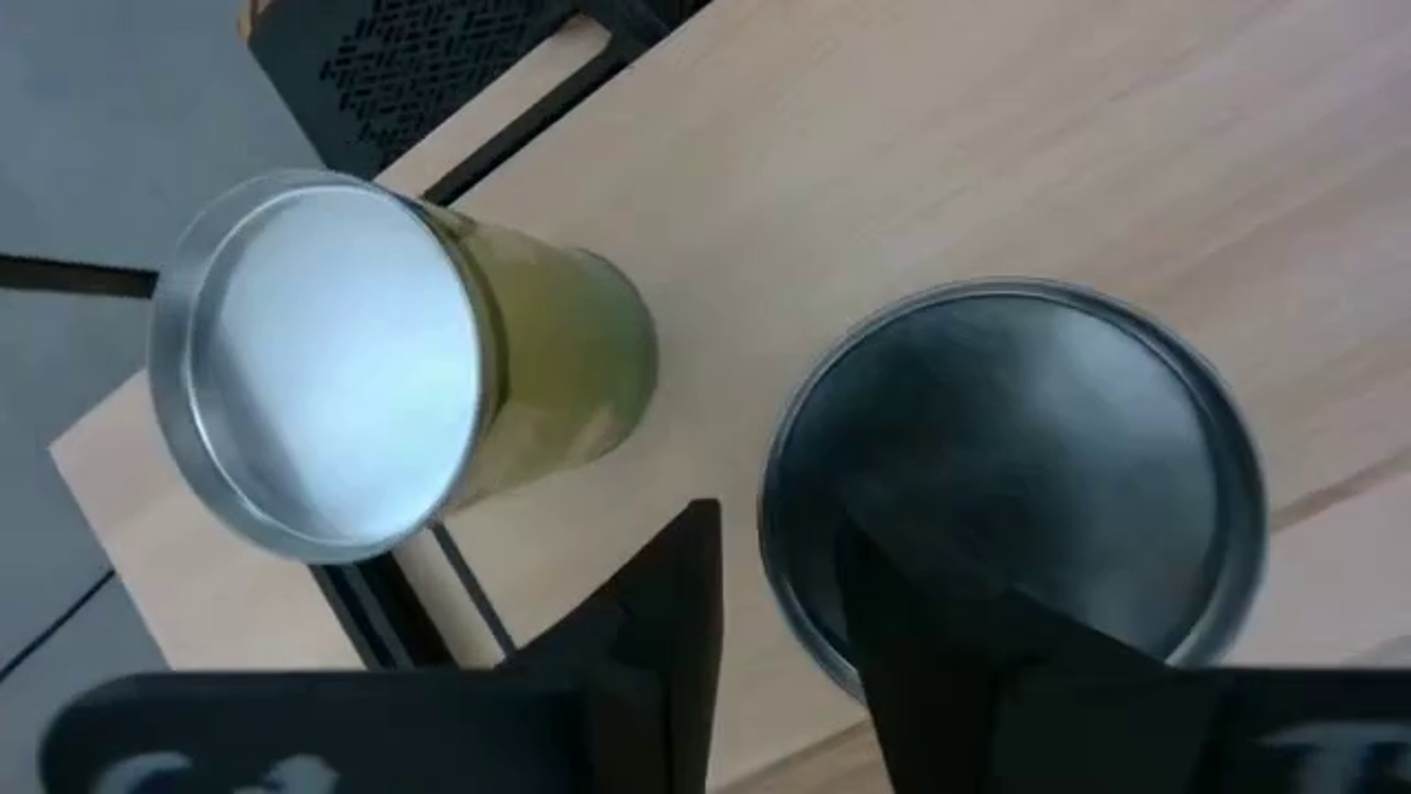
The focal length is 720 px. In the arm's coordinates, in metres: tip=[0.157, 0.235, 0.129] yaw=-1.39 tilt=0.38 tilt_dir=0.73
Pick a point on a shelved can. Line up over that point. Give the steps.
Shelved can: pixel (404, 353)
Where the gripper would land: (818, 460)
Gap right in the image ≈ -0.062 m
Gap up in the image ≈ 0.027 m
Image right, in the arm's axes = (cos(yaw), sin(yaw)) = (cos(-1.39), sin(-1.39)) = (0.180, -0.984)
Image up, in the arm's axes = (-sin(yaw), cos(yaw)) = (0.984, 0.180)
Move = gap right × image right + gap up × image up = -0.062 × (0.180, -0.984) + 0.027 × (0.984, 0.180) = (0.015, 0.066) m
Target = tip + move = (0.157, 0.235) + (0.015, 0.066) = (0.172, 0.301) m
Distance to move = √(0.015² + 0.066²) = 0.068 m
Lined up before the move (within 0.02 m)? 0.068 ≥ 0.02, so no
